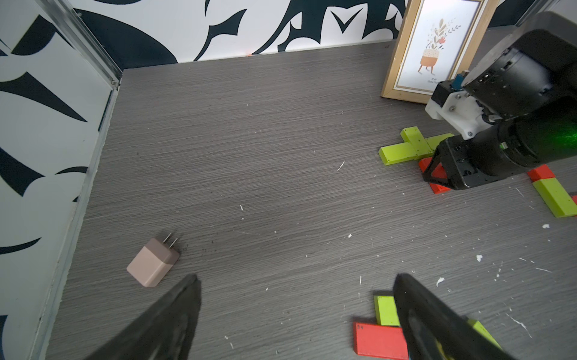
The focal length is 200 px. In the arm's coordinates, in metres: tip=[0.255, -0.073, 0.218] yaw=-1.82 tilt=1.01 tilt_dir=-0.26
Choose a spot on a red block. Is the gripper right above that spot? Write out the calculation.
Red block: pixel (379, 341)
Where the gripper would land: (291, 298)
Gap right in the image ≈ 0.105 m
Gap up in the image ≈ -0.043 m
Image right, in the arm's axes = (cos(yaw), sin(yaw)) = (cos(-1.82), sin(-1.82)) = (-0.247, -0.969)
Image up, in the arm's axes = (-sin(yaw), cos(yaw)) = (0.969, -0.247)
Move = gap right × image right + gap up × image up = 0.105 × (-0.247, -0.969) + (-0.043) × (0.969, -0.247) = (-0.068, -0.091) m
Target = tip + move = (0.255, -0.073) + (-0.068, -0.091) = (0.187, -0.164) m
Length of the move = √((-0.068)² + (-0.091)²) = 0.114 m
Lined up (within 0.02 m)? 0.114 ≥ 0.02, so no
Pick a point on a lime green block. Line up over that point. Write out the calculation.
Lime green block: pixel (385, 308)
Where the gripper would land: (291, 298)
Gap right in the image ≈ 0.119 m
Gap up in the image ≈ -0.011 m
Image right, in the arm's axes = (cos(yaw), sin(yaw)) = (cos(-1.82), sin(-1.82)) = (-0.247, -0.969)
Image up, in the arm's axes = (-sin(yaw), cos(yaw)) = (0.969, -0.247)
Move = gap right × image right + gap up × image up = 0.119 × (-0.247, -0.969) + (-0.011) × (0.969, -0.247) = (-0.040, -0.113) m
Target = tip + move = (0.255, -0.073) + (-0.040, -0.113) = (0.215, -0.186) m
Length of the move = √((-0.040)² + (-0.113)²) = 0.120 m
Lined up before moving (within 0.02 m)? 0.120 ≥ 0.02, so no
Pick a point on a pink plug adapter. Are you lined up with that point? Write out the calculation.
Pink plug adapter: pixel (149, 266)
Where the gripper would land: (291, 298)
Gap right in the image ≈ -0.190 m
Gap up in the image ≈ 0.032 m
Image right, in the arm's axes = (cos(yaw), sin(yaw)) = (cos(-1.82), sin(-1.82)) = (-0.247, -0.969)
Image up, in the arm's axes = (-sin(yaw), cos(yaw)) = (0.969, -0.247)
Move = gap right × image right + gap up × image up = -0.190 × (-0.247, -0.969) + 0.032 × (0.969, -0.247) = (0.078, 0.176) m
Target = tip + move = (0.255, -0.073) + (0.078, 0.176) = (0.333, 0.103) m
Length of the move = √(0.078² + 0.176²) = 0.193 m
Lined up (within 0.02 m)? 0.193 ≥ 0.02, so no
